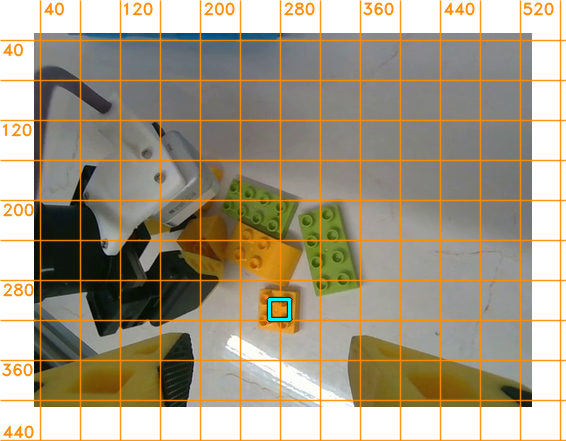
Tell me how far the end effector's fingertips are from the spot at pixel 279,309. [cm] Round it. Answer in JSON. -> {"estimate_cm": 16}
